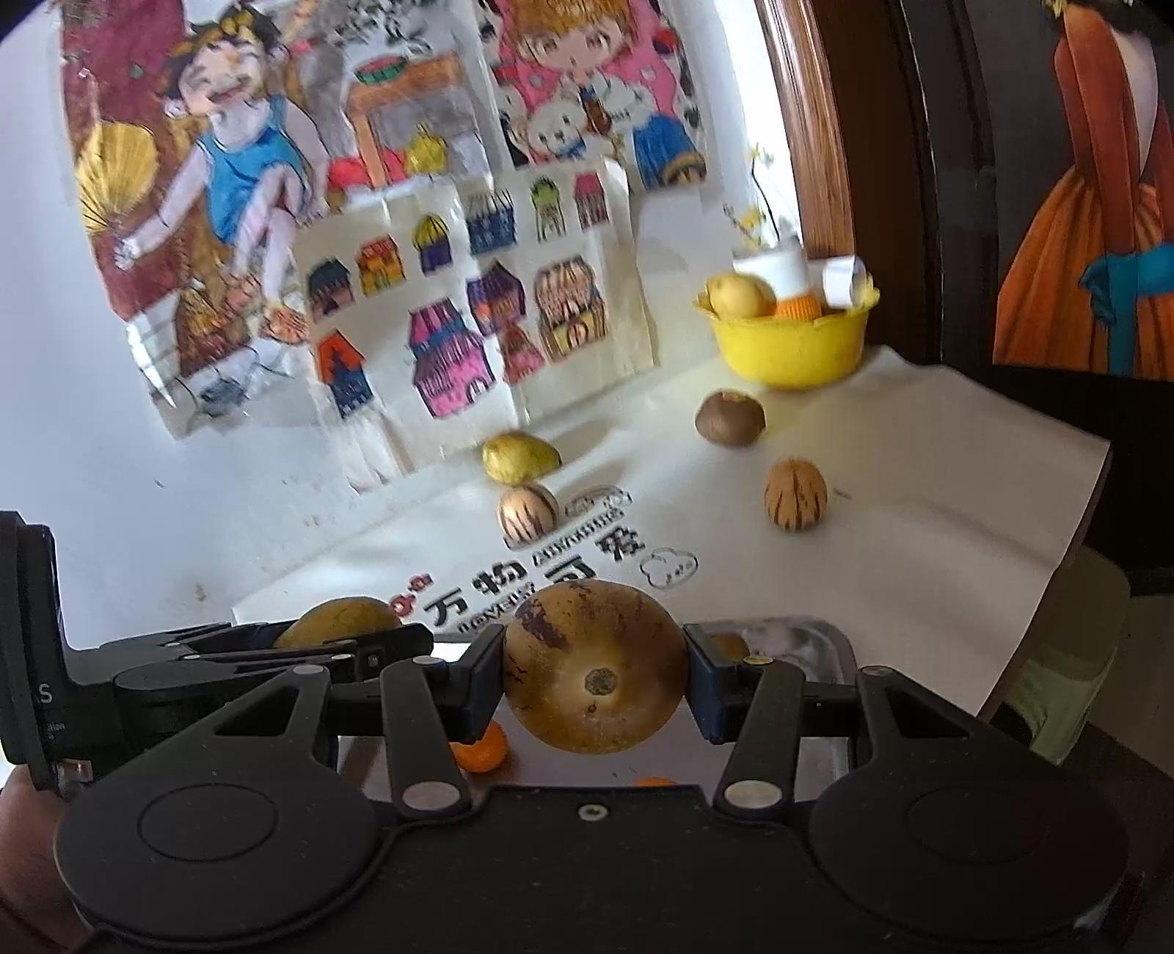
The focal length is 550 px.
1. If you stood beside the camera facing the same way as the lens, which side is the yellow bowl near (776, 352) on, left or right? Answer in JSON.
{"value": "right"}
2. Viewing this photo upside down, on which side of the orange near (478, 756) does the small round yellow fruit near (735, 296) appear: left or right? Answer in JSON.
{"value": "left"}
